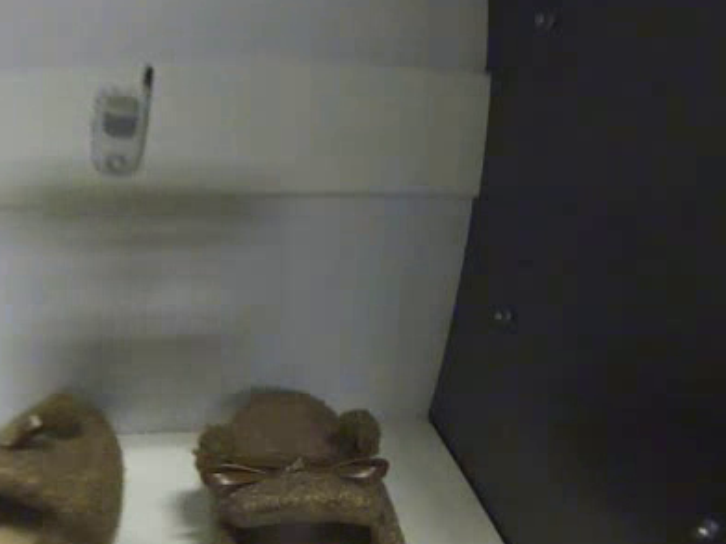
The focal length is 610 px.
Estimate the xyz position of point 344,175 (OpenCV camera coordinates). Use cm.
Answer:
(-0.7, -5.3, 29.2)

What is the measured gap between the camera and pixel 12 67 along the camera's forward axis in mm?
223

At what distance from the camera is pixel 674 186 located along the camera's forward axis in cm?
18.5

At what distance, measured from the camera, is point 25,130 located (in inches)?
9.29

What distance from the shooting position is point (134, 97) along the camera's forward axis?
247 mm

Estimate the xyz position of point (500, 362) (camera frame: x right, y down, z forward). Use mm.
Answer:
(71, 50, 299)

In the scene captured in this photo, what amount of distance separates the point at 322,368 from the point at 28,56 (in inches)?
9.52

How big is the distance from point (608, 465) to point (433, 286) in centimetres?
15.4

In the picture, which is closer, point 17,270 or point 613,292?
point 613,292

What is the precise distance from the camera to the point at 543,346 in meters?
0.264

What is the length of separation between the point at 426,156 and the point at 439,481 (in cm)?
19.7

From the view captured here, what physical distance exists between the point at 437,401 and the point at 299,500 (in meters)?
0.182

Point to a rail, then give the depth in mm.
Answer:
(303,136), 278 mm

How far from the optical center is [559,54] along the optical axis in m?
0.235

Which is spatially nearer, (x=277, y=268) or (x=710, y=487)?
(x=710, y=487)

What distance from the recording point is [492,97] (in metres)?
0.293

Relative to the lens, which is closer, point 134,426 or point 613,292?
point 613,292

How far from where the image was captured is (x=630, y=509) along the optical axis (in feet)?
0.643

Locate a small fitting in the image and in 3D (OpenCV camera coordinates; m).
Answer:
[121,132], at (-0.104, -0.074, 0.251)
